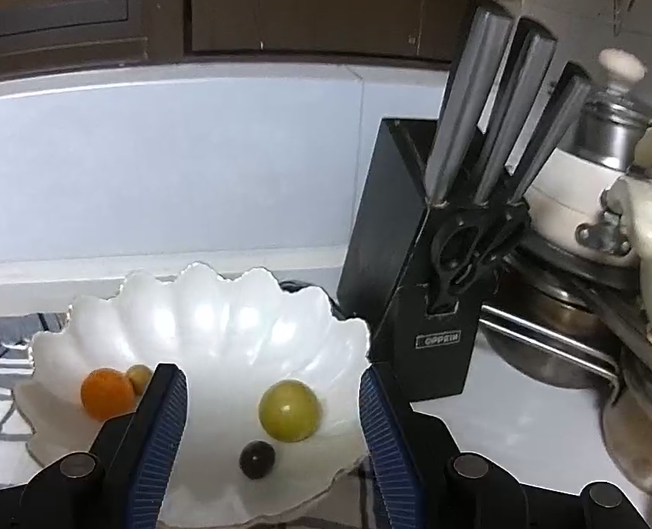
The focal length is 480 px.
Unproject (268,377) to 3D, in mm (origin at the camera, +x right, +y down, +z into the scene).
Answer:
(-50, 100, 411)

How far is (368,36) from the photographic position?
19.11 inches

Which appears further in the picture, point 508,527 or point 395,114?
point 395,114

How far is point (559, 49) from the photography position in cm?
46.5

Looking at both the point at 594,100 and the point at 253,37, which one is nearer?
the point at 594,100

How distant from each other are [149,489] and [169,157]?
1.323 feet

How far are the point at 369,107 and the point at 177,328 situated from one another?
0.942ft

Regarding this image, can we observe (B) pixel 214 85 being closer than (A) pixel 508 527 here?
No

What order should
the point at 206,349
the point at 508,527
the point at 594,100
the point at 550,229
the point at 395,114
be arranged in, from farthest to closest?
the point at 395,114, the point at 206,349, the point at 550,229, the point at 594,100, the point at 508,527

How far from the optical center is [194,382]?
40.0 cm

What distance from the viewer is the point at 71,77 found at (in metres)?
0.396

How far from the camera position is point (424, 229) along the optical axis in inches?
12.20

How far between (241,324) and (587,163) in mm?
349

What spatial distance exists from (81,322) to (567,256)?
1.422 ft

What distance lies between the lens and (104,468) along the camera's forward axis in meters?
0.075

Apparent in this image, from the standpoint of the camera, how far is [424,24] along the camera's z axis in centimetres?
49.1

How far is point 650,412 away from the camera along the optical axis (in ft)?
0.973

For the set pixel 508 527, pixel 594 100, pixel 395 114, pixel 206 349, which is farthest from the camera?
pixel 395 114

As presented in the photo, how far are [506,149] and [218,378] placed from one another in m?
0.298

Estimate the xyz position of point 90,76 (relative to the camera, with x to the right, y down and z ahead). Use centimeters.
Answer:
(-22.8, -18.5, 40.2)

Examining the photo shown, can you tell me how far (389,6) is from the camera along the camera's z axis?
1.554 feet

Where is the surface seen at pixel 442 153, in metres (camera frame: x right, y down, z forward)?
(0.071, -0.066, 0.277)

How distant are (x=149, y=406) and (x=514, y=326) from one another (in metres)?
0.378
